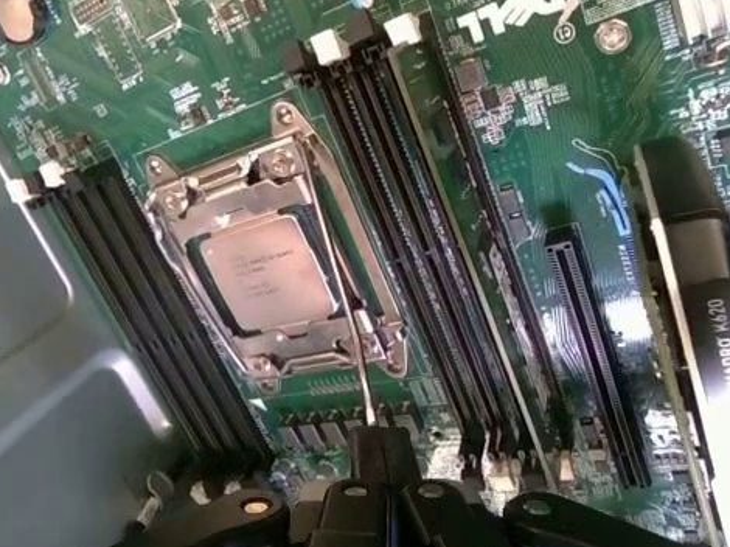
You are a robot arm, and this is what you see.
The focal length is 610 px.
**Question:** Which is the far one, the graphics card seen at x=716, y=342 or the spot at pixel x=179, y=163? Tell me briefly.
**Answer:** The spot at pixel x=179, y=163 is the more distant one.

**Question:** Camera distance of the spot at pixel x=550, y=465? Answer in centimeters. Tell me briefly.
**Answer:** About 19.9 centimetres from the camera.

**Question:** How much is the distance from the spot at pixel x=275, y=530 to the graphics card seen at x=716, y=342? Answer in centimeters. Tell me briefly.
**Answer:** About 7.8 centimetres apart.

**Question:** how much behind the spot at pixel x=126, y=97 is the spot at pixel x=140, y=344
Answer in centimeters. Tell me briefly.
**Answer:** Looks like 5.1 centimetres.

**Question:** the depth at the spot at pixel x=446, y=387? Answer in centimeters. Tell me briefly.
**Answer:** 21.3 centimetres or so.

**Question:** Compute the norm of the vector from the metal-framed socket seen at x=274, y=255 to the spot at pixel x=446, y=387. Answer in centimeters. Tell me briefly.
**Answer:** That's roughly 7.4 centimetres.

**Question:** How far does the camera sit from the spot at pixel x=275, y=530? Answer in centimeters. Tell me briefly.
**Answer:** Somewhere near 9.9 centimetres.

